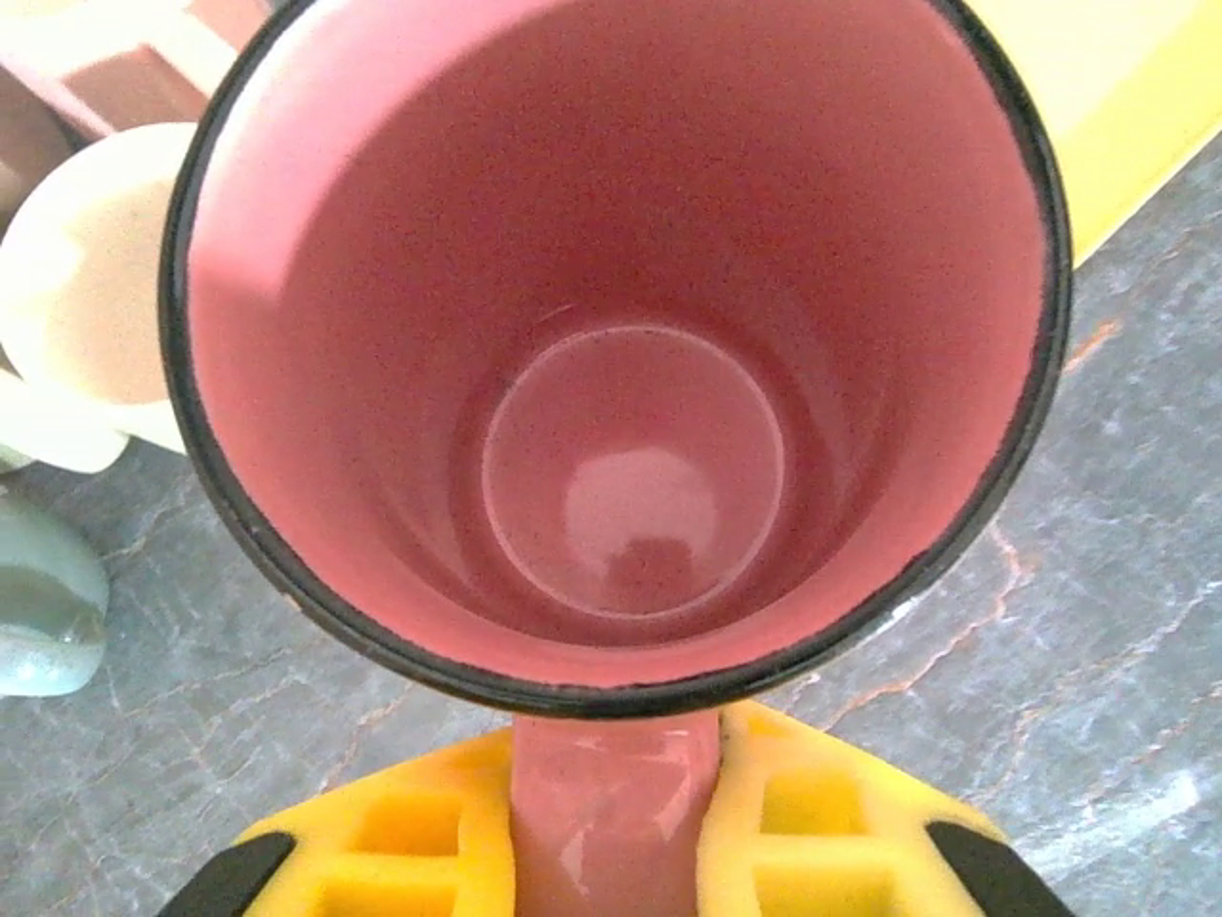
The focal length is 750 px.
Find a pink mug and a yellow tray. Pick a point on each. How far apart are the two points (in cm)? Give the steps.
Pink mug: pixel (613, 339), depth: about 13.6 cm
Yellow tray: pixel (1121, 75), depth: about 30.1 cm
Offset across the image: about 24.7 cm
Depth offset = 30.1 - 13.6 = 16.5 cm
Straight-line distance = sqrt(offset across the image^2 + depth offset^2) = sqrt(24.7^2 + 16.5^2) = 29.7 cm
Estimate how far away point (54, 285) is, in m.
0.198
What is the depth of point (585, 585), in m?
0.128
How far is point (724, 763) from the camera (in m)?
0.075
